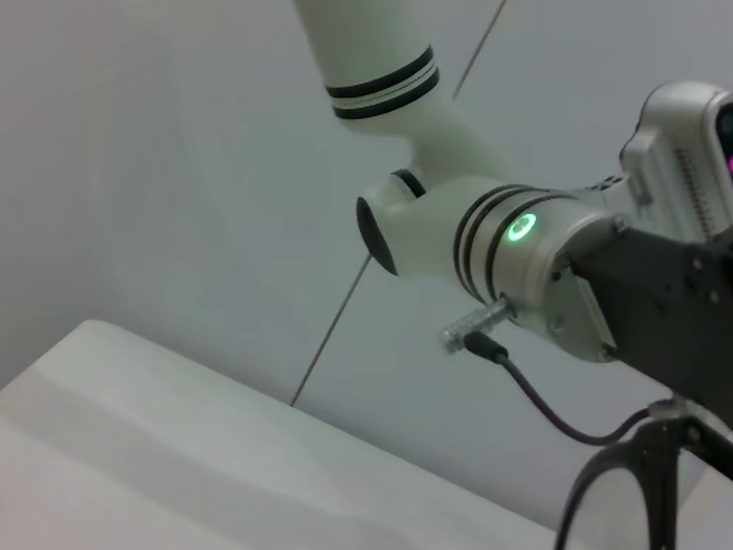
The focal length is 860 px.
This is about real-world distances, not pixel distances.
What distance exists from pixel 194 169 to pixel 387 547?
346mm

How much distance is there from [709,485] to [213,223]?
1.673 feet

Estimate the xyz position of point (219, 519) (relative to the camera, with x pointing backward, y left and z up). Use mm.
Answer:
(-501, 86, -143)

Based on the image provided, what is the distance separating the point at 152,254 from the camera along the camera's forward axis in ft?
2.411

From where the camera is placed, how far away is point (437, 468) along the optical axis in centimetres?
78.1

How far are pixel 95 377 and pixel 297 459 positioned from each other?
0.156 metres

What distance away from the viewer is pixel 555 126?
0.720 m

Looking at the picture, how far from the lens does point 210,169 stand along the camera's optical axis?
721 millimetres

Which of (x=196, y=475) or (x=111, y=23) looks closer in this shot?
(x=196, y=475)

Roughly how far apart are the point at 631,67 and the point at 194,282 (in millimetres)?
407

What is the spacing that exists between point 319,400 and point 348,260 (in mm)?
129

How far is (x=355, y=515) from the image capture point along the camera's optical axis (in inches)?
23.53

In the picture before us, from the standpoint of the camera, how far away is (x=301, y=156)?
720 mm

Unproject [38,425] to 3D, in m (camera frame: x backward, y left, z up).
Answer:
(-0.504, 0.192, -0.089)

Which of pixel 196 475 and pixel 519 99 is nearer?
pixel 196 475

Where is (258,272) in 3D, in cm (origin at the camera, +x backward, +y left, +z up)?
(-74.1, 9.3, 0.2)

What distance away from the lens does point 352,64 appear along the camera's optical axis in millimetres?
424

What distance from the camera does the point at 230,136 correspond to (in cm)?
71.6

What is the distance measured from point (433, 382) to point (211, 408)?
0.704 feet

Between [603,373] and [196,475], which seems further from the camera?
[603,373]

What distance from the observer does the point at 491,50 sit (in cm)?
70.3
